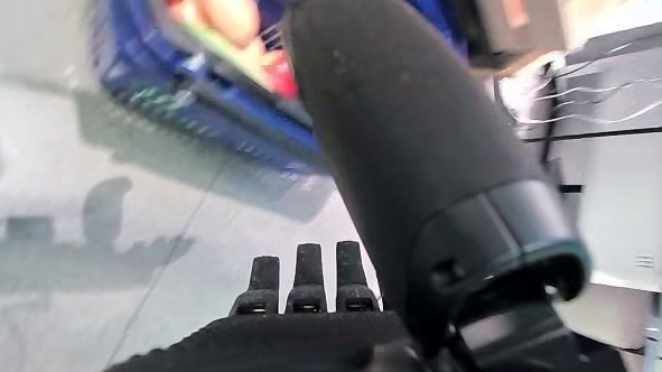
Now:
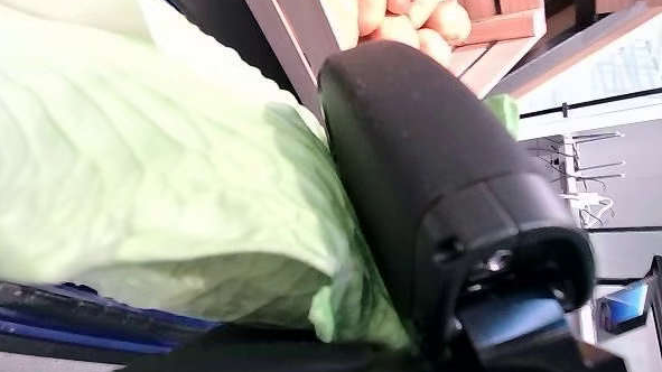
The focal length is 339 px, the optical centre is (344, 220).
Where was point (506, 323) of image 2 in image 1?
moved
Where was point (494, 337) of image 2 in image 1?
moved
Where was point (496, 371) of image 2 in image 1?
on the gripper
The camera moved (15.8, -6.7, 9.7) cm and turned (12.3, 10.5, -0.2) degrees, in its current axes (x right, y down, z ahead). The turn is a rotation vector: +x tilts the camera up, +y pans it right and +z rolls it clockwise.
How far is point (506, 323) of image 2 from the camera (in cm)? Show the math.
In image 1: it moved, so can't triangulate
Estimated depth ≈ 5.5 cm
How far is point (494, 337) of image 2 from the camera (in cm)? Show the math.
In image 1: it moved, so can't triangulate
Estimated depth ≈ 5.5 cm
